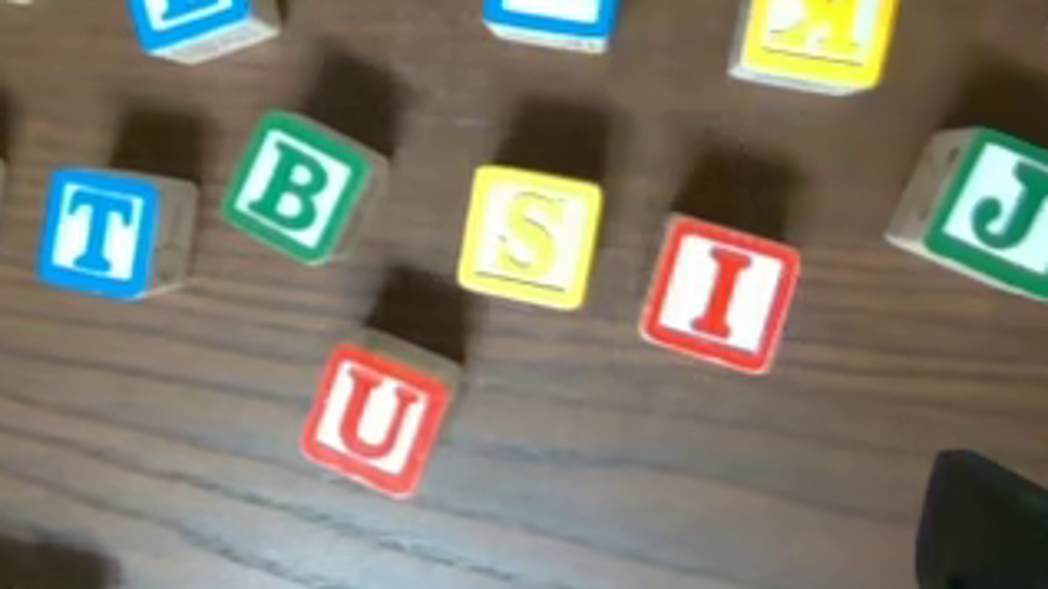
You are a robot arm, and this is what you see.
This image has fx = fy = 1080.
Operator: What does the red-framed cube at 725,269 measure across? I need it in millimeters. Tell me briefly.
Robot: I'd estimate 30mm.
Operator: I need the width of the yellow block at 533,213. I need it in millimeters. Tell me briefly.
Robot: 29mm, roughly.
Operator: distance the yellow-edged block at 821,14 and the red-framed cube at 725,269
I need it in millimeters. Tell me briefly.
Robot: Close to 61mm.
